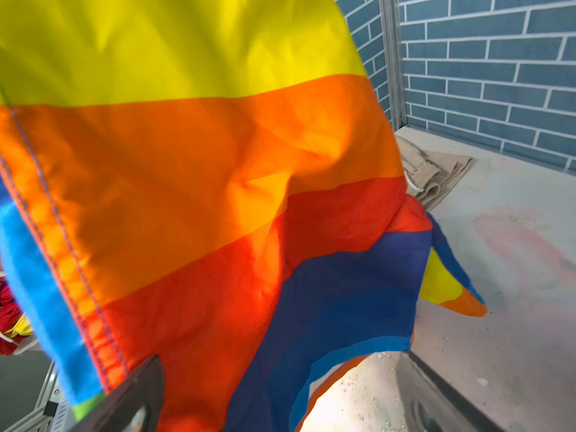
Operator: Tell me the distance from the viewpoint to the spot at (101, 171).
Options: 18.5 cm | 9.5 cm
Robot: 9.5 cm
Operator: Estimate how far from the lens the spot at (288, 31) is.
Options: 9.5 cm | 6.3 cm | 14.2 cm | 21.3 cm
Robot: 14.2 cm
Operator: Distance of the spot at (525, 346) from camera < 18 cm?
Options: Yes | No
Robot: No
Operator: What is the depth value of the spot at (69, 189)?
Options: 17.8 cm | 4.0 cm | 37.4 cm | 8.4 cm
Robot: 8.4 cm
